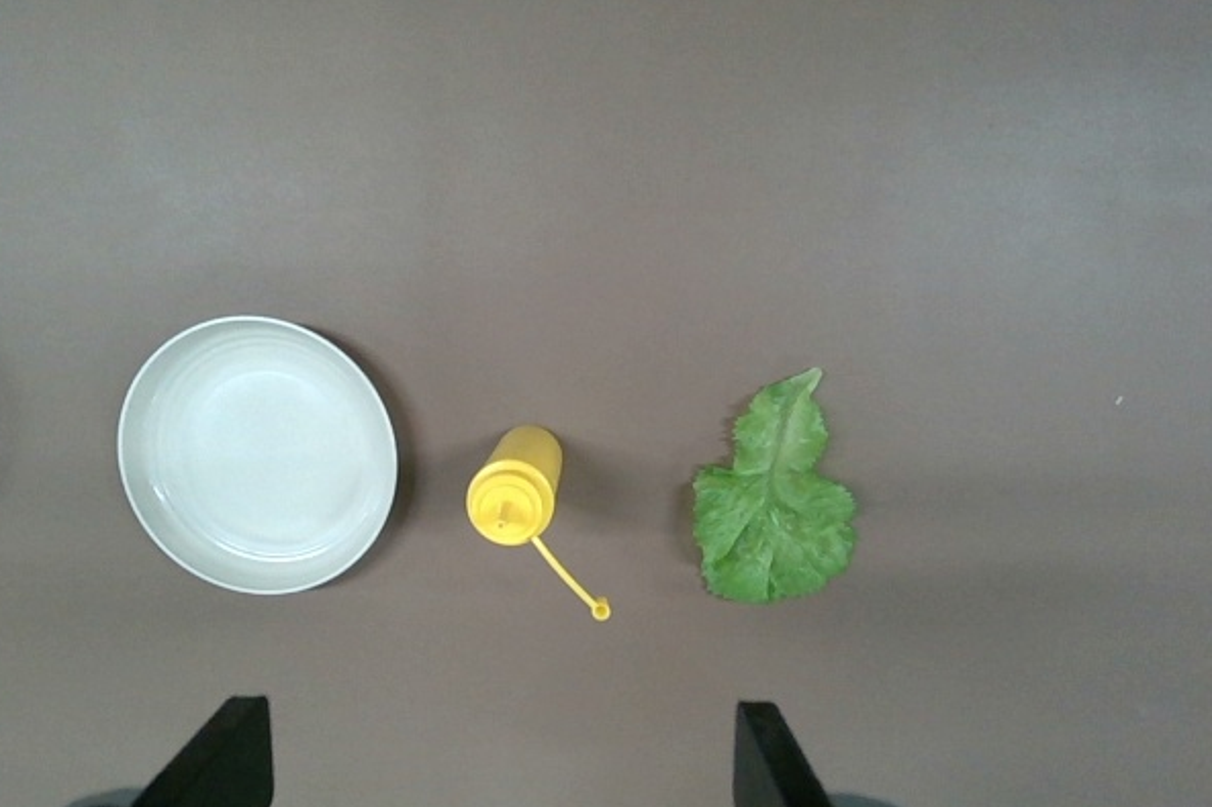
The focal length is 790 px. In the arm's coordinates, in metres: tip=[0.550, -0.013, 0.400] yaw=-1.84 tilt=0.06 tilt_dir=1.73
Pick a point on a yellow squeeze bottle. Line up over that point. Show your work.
Yellow squeeze bottle: pixel (514, 489)
Going straight down, the gripper lands at: (572, 437)
Gap right in the image ≈ -0.027 m
Gap up in the image ≈ -0.005 m
Image right, in the arm's axes = (cos(yaw), sin(yaw)) = (cos(-1.84), sin(-1.84)) = (-0.266, -0.964)
Image up, in the arm's axes = (-sin(yaw), cos(yaw)) = (0.964, -0.266)
Move = gap right × image right + gap up × image up = -0.027 × (-0.266, -0.964) + (-0.005) × (0.964, -0.266) = (0.002, 0.027) m
Target = tip + move = (0.550, -0.013) + (0.002, 0.027) = (0.552, 0.014) m
Length of the move = √(0.002² + 0.027²) = 0.027 m
Already lined up (within 0.02 m)? 0.027 ≥ 0.02, so no
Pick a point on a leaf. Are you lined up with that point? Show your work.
Leaf: pixel (773, 532)
Going straight down, the gripper lands at: (572, 437)
Gap right in the image ≈ 0.139 m
Gap up in the image ≈ -0.063 m
Image right, in the arm's axes = (cos(yaw), sin(yaw)) = (cos(-1.84), sin(-1.84)) = (-0.266, -0.964)
Image up, in the arm's axes = (-sin(yaw), cos(yaw)) = (0.964, -0.266)
Move = gap right × image right + gap up × image up = 0.139 × (-0.266, -0.964) + (-0.063) × (0.964, -0.266) = (-0.098, -0.117) m
Target = tip + move = (0.550, -0.013) + (-0.098, -0.117) = (0.452, -0.130) m
Length of the move = √((-0.098)² + (-0.117)²) = 0.153 m
Lined up (within 0.02 m)? 0.153 ≥ 0.02, so no
